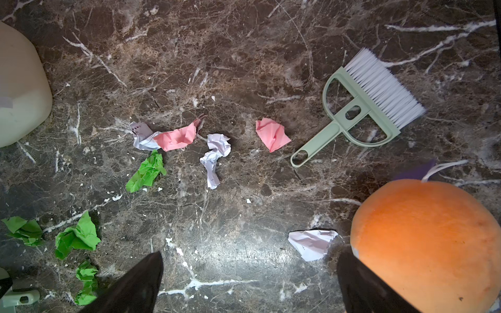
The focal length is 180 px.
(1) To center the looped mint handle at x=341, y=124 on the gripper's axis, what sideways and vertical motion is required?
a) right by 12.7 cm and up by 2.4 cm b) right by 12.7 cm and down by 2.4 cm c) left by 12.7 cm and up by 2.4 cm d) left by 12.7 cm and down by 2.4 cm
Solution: a
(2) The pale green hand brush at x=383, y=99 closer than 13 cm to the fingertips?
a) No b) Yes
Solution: a
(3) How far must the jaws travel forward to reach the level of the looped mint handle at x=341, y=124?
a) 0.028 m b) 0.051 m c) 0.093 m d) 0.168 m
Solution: d
